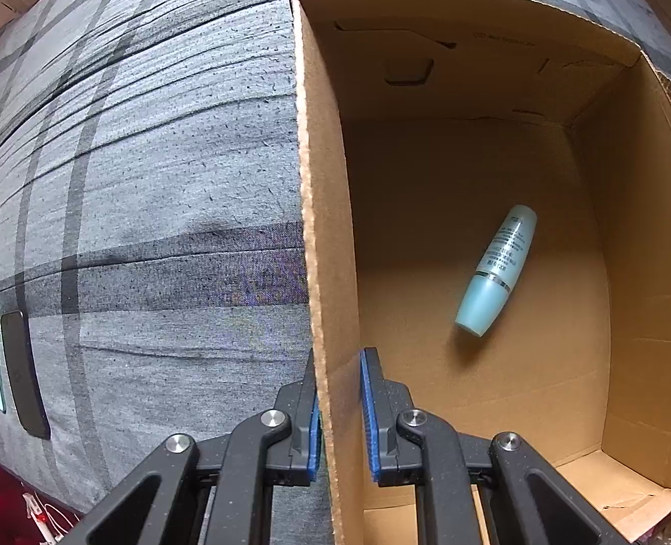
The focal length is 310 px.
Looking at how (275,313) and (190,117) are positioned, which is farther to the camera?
(190,117)

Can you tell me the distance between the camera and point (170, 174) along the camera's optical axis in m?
0.214

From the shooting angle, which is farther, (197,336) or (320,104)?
(197,336)

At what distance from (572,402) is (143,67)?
507mm

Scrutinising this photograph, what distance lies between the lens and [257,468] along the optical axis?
6.0 centimetres

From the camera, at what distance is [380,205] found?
0.193 metres

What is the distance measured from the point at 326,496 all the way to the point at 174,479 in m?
0.168

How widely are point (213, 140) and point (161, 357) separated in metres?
0.169

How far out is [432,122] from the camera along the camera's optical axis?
0.643ft

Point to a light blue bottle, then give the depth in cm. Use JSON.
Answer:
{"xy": [497, 270], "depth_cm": 16.0}

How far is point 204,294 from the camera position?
201 millimetres

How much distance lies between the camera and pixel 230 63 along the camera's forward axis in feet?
0.718

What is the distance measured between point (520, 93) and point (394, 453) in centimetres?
22.2

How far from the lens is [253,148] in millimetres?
209

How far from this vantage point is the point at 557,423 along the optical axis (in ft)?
0.560

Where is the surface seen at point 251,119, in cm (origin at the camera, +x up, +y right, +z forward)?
(11.6, -6.4, 21.1)

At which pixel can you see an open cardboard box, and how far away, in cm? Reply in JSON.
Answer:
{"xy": [326, 242], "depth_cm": 9.2}

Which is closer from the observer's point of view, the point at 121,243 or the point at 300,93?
the point at 300,93

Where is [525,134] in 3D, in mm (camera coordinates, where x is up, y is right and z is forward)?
(108, 146, 190)
